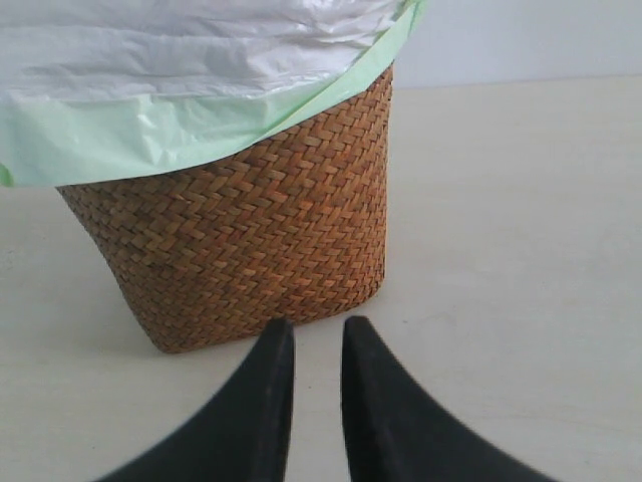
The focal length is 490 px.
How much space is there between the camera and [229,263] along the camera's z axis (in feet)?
0.910

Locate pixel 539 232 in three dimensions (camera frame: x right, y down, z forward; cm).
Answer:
(16.7, 0.9, 38.0)

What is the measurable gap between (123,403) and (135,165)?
0.179 m

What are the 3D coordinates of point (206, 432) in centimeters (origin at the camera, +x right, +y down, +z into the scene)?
(-1.6, 3.0, 7.0)

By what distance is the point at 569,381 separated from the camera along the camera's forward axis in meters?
0.280

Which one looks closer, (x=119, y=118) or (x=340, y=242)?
(x=119, y=118)

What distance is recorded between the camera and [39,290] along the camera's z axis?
411 millimetres

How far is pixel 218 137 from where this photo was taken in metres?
0.208

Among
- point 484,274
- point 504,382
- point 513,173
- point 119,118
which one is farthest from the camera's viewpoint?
point 513,173

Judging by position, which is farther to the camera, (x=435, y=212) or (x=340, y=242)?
(x=435, y=212)

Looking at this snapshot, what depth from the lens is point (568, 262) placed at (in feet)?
1.150

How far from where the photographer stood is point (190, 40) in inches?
7.77

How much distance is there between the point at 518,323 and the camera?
316 mm

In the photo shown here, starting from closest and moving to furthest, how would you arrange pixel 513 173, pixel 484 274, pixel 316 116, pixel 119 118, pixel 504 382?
pixel 119 118 → pixel 316 116 → pixel 504 382 → pixel 484 274 → pixel 513 173

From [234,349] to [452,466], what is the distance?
28.6 cm

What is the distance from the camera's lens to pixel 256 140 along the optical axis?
216mm

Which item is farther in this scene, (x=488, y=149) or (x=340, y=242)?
(x=488, y=149)

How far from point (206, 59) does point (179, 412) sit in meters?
0.207

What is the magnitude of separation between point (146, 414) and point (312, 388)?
0.328ft

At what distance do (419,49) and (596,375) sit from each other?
0.460m

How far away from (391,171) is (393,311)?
0.179 m

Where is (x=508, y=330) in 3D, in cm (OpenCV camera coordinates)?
(11.8, 6.9, 31.2)

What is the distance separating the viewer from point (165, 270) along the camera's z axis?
0.273 meters
